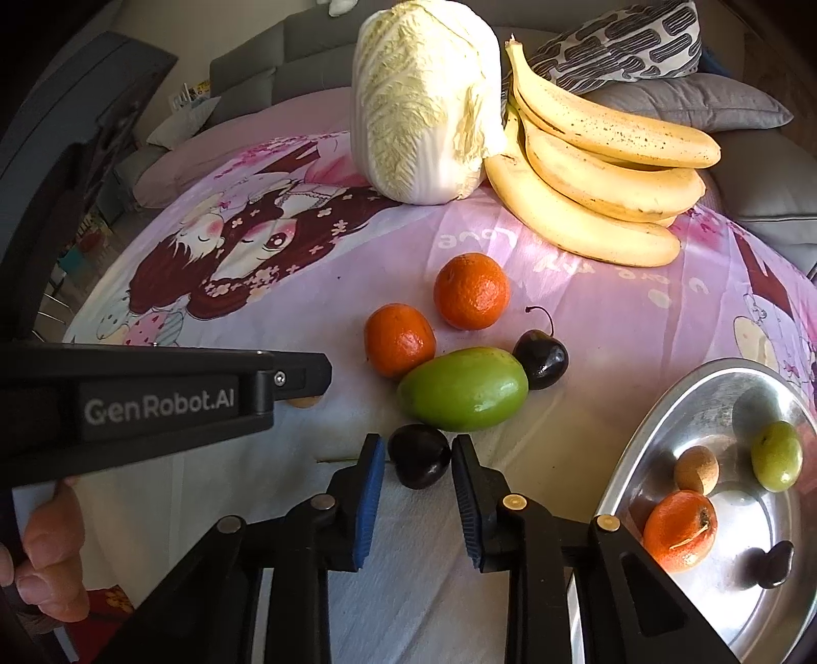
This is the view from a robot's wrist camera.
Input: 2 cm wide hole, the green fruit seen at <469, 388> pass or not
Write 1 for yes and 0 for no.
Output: 0
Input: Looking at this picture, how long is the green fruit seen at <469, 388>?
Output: 6 cm.
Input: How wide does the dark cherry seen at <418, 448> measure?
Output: 2 cm.
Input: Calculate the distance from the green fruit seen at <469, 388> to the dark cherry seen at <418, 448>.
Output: 3 cm.
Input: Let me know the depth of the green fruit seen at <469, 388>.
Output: 12 cm.
